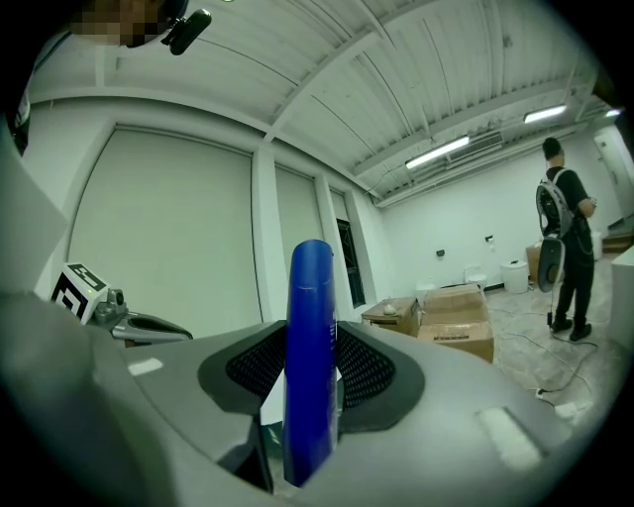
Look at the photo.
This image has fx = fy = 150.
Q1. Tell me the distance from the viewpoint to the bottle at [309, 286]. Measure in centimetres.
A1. 8.6 centimetres

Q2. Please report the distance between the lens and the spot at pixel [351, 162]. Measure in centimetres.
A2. 233.8 centimetres

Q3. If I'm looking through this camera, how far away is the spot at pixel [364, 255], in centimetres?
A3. 246.3 centimetres

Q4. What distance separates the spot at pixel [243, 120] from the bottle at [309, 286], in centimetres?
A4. 187.0 centimetres

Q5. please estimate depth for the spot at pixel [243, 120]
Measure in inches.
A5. 45.1 inches

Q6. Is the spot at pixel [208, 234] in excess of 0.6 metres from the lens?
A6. yes

